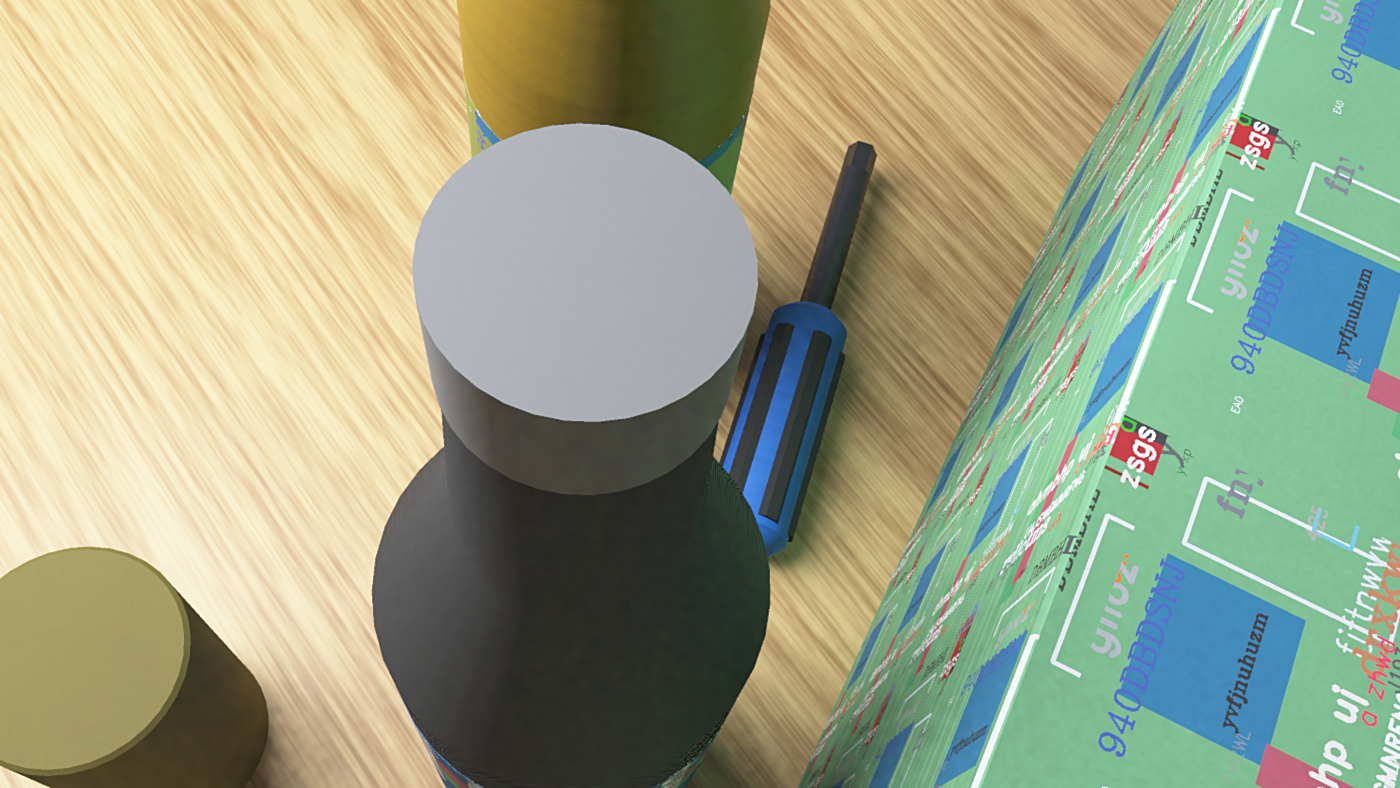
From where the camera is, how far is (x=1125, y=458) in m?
0.156

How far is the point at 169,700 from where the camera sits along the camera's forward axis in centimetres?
24.3

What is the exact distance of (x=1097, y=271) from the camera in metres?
0.240

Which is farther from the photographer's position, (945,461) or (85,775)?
(945,461)

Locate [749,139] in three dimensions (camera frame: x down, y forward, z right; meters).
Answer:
(-0.079, 0.405, 0.015)

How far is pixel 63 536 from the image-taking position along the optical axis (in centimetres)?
33.1

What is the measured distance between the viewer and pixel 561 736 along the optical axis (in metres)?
0.175

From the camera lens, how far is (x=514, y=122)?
0.248m

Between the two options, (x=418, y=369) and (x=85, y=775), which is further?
(x=418, y=369)

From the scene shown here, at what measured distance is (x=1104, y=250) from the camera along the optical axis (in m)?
0.245

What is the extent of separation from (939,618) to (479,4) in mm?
135

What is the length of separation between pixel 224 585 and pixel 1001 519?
210 millimetres

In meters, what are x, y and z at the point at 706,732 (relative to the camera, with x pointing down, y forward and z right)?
(0.049, 0.190, 0.001)

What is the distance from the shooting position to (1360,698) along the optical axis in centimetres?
14.6

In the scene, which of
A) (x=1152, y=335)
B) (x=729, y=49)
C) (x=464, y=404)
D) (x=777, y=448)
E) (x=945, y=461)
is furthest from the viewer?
(x=945, y=461)

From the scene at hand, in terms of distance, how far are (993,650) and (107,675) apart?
0.556 feet

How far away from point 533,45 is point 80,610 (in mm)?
137
